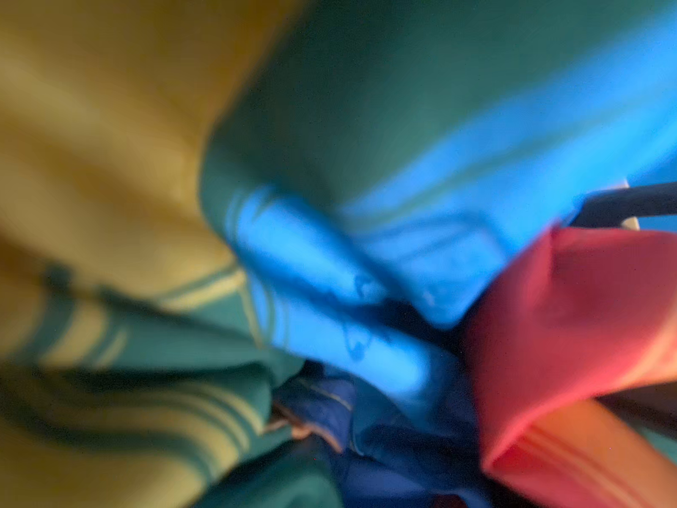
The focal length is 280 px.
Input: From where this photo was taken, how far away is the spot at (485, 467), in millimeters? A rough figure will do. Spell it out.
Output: seventy-eight millimetres
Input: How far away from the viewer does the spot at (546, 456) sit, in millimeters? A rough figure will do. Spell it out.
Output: sixty-eight millimetres
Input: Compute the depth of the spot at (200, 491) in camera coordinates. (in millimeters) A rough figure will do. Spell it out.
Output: sixty-two millimetres
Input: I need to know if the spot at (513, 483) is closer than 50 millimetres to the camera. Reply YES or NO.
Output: NO
